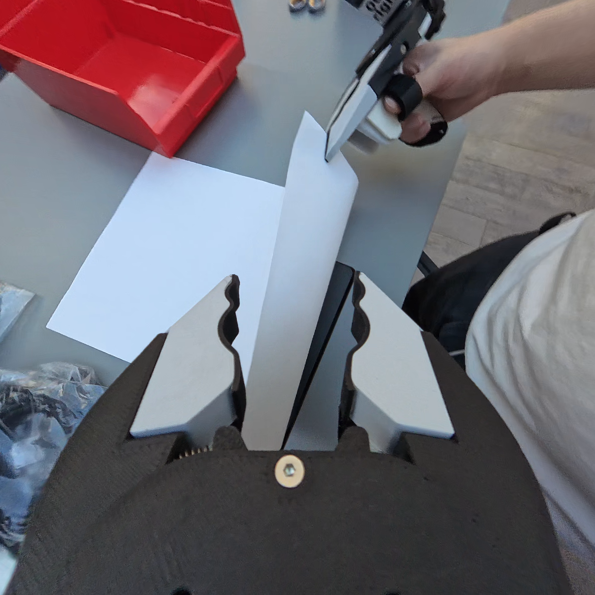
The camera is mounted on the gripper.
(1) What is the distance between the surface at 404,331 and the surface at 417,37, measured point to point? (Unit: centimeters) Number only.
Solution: 26.0
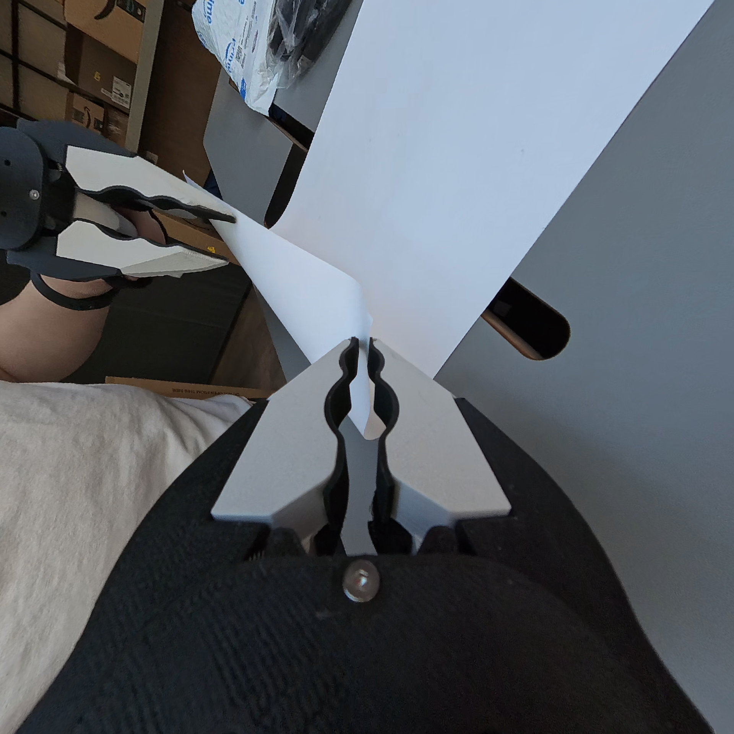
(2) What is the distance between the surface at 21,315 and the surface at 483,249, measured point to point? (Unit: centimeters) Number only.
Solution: 44.0
